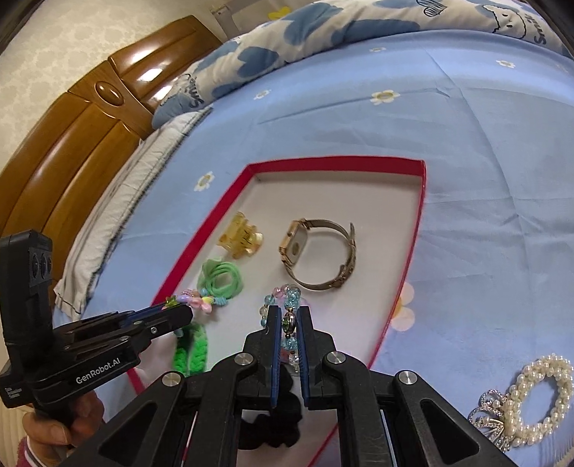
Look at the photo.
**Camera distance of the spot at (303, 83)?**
44.8 cm

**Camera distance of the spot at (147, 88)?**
85.1 cm

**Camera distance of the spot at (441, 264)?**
13.6 cm

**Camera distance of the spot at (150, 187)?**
54.0 cm

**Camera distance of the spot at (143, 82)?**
83.0 cm

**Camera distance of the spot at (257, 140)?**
37.1 cm

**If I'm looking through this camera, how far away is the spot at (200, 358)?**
17.0 cm

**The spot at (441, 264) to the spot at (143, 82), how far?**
132.5 cm

